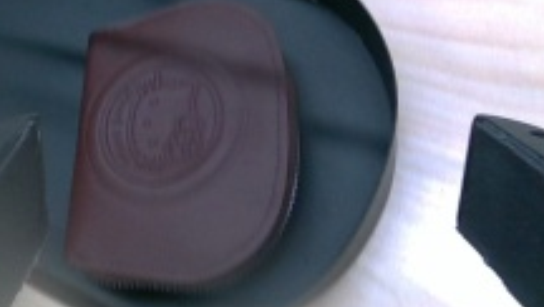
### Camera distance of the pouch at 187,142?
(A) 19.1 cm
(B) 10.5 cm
(A)

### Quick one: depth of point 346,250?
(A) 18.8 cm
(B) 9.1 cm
(A)

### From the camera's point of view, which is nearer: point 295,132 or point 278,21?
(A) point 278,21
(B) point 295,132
(B)

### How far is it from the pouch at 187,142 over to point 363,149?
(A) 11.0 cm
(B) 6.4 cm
(B)

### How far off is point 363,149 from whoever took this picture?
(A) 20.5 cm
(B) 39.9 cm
(A)

